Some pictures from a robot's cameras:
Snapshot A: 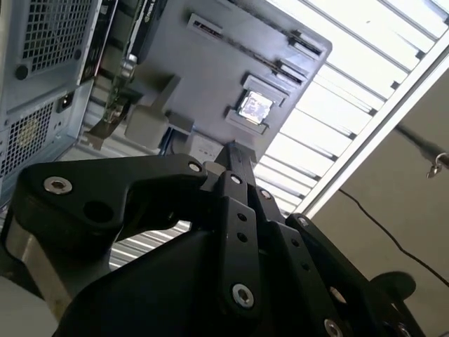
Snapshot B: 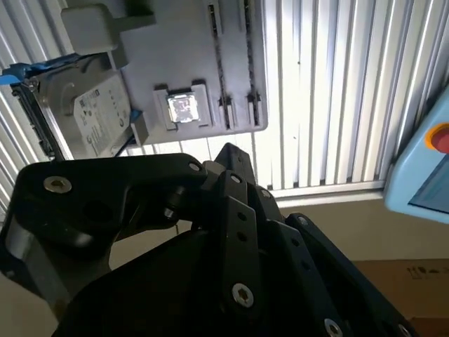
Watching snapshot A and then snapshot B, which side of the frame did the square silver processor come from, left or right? right
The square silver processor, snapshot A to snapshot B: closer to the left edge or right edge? left edge
